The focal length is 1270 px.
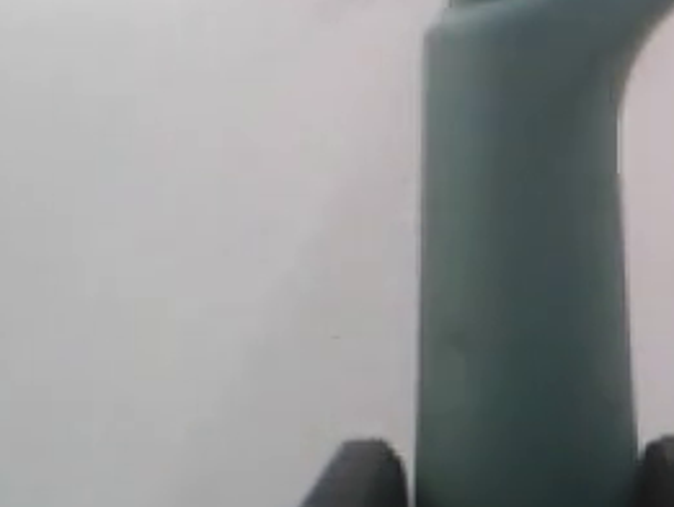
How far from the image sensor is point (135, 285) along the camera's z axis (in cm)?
37.4

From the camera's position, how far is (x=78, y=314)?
384 mm

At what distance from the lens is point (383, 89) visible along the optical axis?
34.0cm

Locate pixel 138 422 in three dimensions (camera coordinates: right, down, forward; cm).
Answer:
(-5.4, 4.6, 36.4)

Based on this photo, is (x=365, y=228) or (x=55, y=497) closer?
(x=365, y=228)

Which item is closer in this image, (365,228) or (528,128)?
(528,128)

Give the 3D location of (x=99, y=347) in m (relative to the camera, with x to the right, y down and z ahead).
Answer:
(-0.067, 0.027, 0.377)

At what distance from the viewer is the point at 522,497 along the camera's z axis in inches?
3.97

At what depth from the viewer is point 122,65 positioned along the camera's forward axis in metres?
0.394

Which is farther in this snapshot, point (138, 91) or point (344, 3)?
point (138, 91)

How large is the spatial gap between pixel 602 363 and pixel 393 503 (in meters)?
0.022

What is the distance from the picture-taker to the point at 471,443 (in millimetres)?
103

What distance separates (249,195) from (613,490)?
0.262 meters

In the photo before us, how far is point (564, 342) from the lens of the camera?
103 millimetres

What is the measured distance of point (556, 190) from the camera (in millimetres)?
105

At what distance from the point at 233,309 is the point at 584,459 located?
256mm

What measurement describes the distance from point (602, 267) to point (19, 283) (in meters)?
0.317
